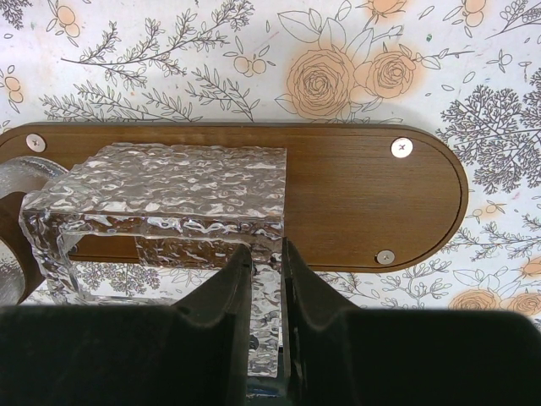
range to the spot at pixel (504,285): 25.8 centimetres
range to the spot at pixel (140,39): 19.4 centimetres
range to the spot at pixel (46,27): 19.4 centimetres
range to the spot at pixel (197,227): 12.1 centimetres
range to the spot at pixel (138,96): 21.0 centimetres
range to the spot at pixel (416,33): 18.1 centimetres
